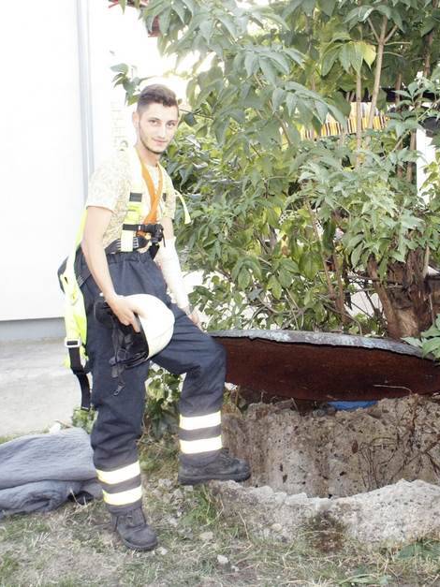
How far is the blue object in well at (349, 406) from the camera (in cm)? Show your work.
Edge pixels: (327, 405), (374, 405)
True size ~ 25.9 cm
Size in the image = 374 - 327 = 47 px
Focal length ~ 790 px
Distance = focal length * true size / size in the image = 790 * 25.9 / 47 = 435.3 cm
